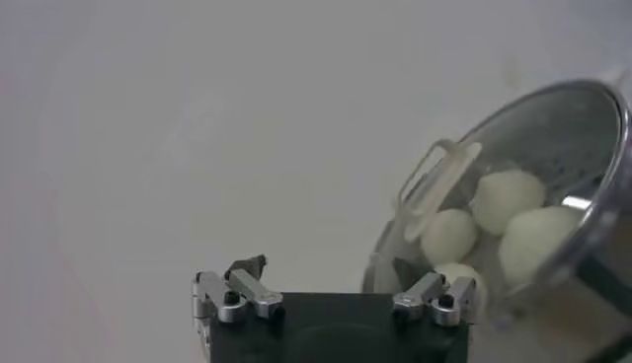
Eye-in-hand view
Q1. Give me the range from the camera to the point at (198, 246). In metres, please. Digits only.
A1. 0.607

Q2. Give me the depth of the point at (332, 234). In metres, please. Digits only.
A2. 0.626

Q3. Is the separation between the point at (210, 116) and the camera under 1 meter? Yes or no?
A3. yes

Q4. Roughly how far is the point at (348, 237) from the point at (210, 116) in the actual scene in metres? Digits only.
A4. 0.342

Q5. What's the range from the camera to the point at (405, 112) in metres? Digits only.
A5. 0.625

